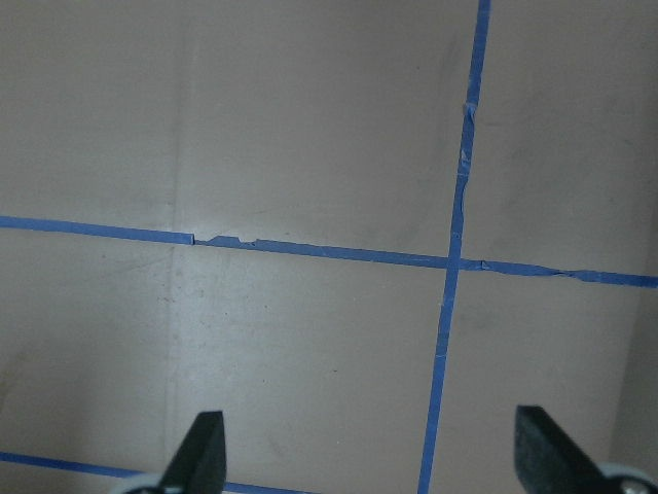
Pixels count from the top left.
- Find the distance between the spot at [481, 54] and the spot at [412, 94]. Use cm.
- 6.4 centimetres.
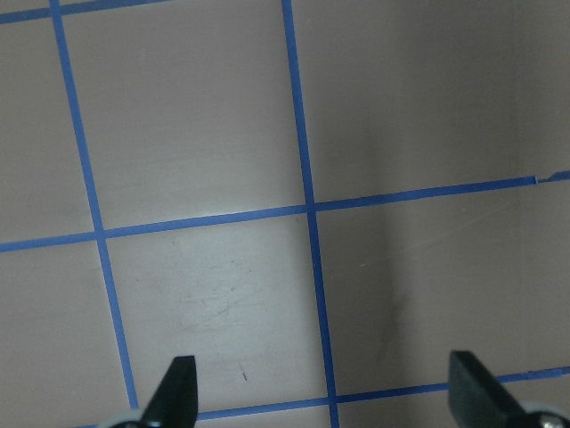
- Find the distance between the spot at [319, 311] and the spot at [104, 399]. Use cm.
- 28.5 centimetres.
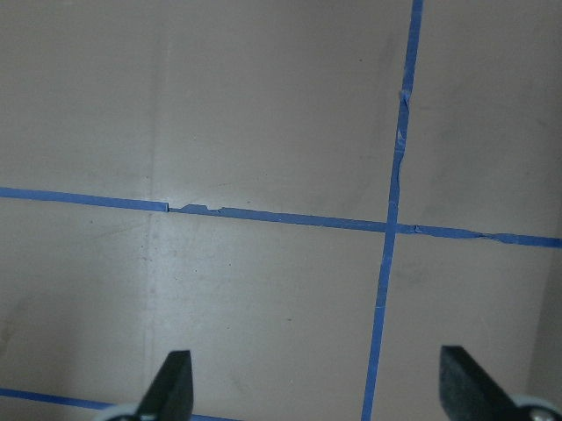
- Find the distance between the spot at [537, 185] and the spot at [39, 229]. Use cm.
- 52.2 centimetres.
